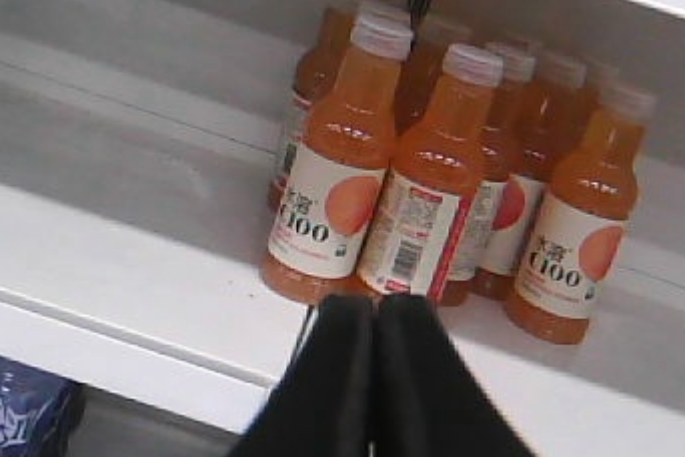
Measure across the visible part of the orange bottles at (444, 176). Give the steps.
Physical span ~ 6.1 cm
Edges: (390, 159), (478, 188)
Span in pixels = sqrt((478 - 390)**2 + (188 - 159)**2) = 93 px
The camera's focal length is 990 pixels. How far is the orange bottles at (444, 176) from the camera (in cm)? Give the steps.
Distance = focal length * physical span / span in pixels = 990 * 6.1 / 93 = 64.9 cm
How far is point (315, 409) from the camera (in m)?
0.088
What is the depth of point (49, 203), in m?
0.693
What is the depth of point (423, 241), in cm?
65.6
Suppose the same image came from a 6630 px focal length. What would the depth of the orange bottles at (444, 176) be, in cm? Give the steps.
Distance = focal length * physical span / span in pixels = 6630 * 6.1 / 93 = 434.9 cm
